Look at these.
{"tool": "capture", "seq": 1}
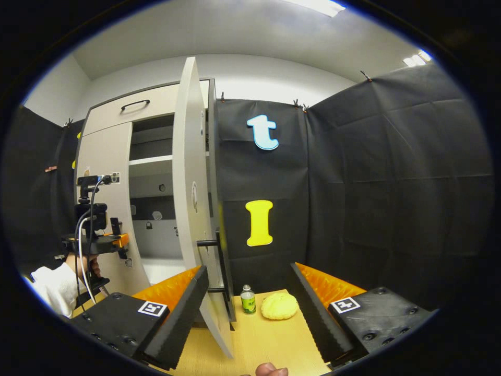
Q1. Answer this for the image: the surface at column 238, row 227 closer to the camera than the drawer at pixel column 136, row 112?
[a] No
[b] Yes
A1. [a]

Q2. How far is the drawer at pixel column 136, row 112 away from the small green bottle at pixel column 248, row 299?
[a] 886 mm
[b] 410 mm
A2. [a]

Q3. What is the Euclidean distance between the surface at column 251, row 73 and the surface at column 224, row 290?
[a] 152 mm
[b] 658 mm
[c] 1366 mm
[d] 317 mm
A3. [c]

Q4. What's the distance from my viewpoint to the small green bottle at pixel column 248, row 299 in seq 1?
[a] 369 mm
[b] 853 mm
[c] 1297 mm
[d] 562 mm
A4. [d]

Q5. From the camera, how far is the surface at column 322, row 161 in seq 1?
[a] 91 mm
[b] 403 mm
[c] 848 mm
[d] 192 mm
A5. [c]

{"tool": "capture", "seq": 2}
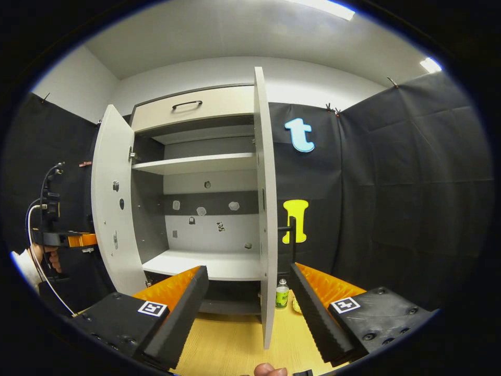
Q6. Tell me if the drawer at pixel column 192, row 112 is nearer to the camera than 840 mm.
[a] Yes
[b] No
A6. [a]

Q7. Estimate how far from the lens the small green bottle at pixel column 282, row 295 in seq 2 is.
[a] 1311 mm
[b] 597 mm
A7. [b]

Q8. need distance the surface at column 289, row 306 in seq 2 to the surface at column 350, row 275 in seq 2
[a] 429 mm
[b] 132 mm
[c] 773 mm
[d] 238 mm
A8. [a]

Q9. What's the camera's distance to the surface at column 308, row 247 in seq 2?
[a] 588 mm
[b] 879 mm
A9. [b]

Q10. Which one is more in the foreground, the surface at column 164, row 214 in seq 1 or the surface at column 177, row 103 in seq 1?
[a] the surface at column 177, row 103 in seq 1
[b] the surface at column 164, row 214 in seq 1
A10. [a]

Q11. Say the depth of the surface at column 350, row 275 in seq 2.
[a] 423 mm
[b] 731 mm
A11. [b]

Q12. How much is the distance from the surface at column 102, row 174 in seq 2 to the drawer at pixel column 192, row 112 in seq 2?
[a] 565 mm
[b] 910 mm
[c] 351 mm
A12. [c]

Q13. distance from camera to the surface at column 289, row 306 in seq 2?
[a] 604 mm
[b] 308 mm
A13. [a]

